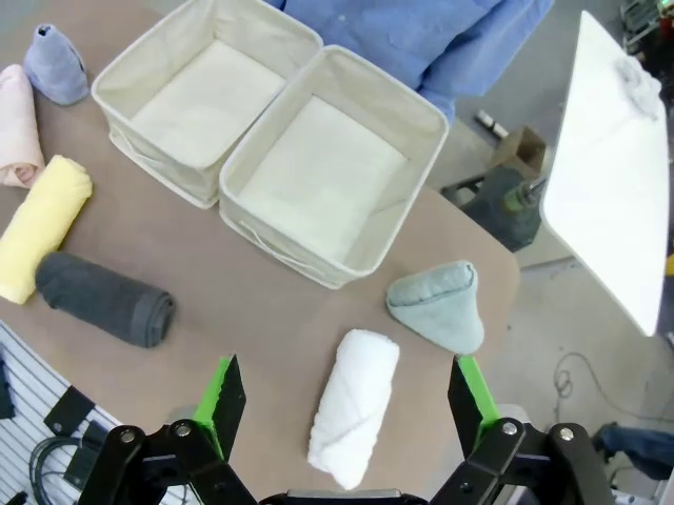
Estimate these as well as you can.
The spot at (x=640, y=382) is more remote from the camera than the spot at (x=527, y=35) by 153 cm.
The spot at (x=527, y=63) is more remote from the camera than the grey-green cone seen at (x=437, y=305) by 172 cm.
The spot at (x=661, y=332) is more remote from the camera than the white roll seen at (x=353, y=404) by 172 cm.
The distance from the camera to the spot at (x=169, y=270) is 51 cm.
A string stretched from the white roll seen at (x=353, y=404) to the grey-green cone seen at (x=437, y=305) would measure 17 cm.
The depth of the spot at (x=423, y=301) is 50 cm.
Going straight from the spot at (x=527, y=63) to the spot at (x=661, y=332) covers 232 cm.
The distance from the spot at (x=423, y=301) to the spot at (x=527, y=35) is 49 cm.
